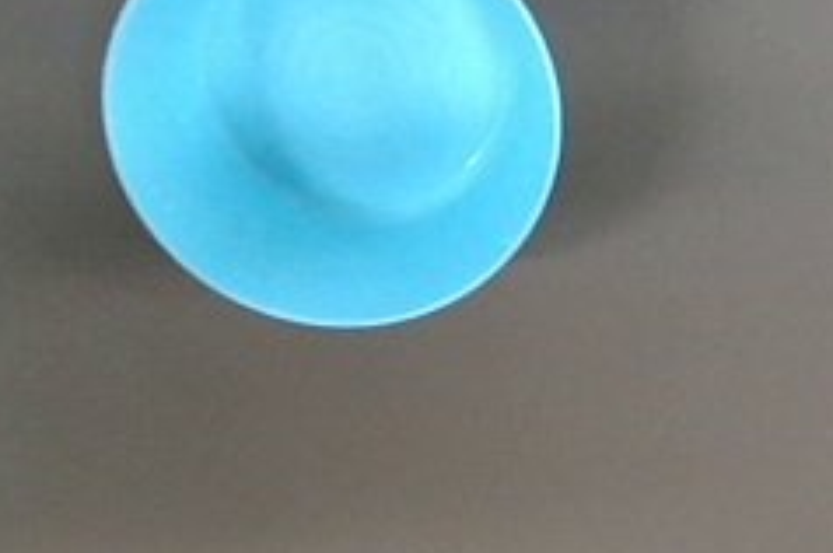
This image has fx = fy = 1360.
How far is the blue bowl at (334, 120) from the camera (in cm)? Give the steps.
True size ~ 12.0 cm
Edge pixels: (103, 112), (558, 112)
Apparent size = 558 - 103 = 455 px
Depth = focal length * true size / apparent size = 1360 * 12.0 / 455 = 35.9 cm
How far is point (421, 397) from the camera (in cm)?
43.6
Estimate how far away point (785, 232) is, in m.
0.41
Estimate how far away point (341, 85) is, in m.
0.39
